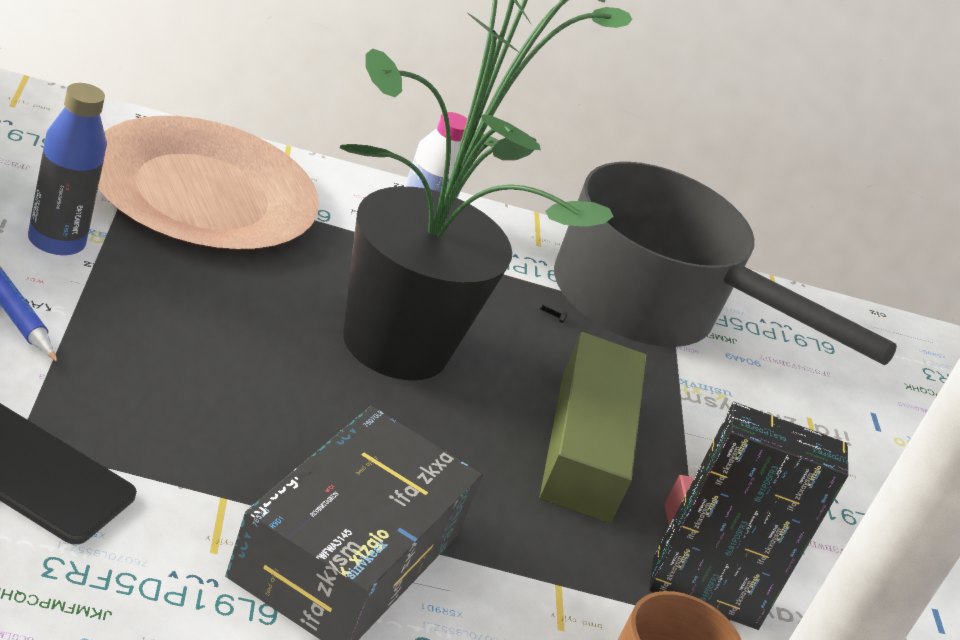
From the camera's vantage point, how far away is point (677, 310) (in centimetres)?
151.7

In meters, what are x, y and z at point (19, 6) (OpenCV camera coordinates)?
(-0.501, -0.341, 1.803)

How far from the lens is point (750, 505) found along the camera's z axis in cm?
120.4

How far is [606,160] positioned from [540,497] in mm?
696

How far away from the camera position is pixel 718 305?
1.546 meters

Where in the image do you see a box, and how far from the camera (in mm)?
(352, 527), 1123 mm

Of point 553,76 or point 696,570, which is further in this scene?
point 553,76

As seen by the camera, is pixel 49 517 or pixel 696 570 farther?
pixel 696 570

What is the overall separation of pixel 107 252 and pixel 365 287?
0.231 m

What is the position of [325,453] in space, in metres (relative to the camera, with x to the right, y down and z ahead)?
(-0.110, 0.095, 1.175)

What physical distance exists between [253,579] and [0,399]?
0.246 metres

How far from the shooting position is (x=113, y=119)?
1.565 metres

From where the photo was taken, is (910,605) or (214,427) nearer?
(910,605)

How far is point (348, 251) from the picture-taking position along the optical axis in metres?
1.508

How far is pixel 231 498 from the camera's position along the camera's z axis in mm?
1204

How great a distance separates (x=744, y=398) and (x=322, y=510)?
0.526 meters

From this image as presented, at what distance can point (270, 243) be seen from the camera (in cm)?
144.9

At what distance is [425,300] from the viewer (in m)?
1.314
